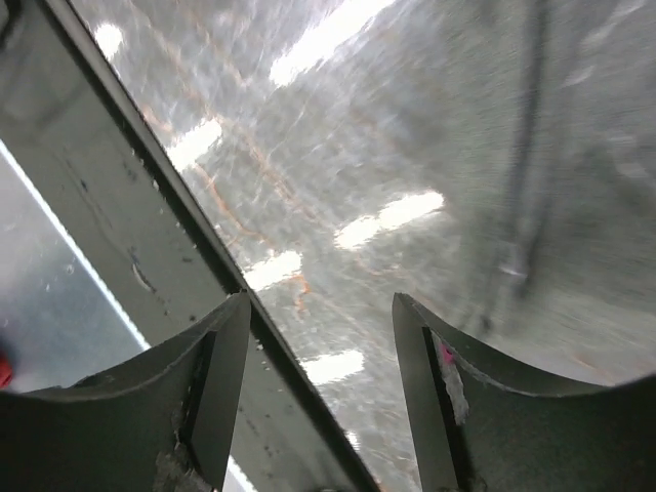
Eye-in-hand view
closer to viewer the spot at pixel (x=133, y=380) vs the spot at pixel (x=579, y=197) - the spot at pixel (x=133, y=380)
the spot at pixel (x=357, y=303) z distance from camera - 24.2 cm
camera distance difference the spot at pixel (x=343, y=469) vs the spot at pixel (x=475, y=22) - 15.7 cm
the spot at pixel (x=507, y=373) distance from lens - 7.6 cm
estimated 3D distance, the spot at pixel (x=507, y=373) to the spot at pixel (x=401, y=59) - 14.7 cm
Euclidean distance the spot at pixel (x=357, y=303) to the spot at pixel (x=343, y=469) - 16.1 cm
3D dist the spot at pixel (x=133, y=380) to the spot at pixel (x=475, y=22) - 17.2 cm
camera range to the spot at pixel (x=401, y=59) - 17.6 cm
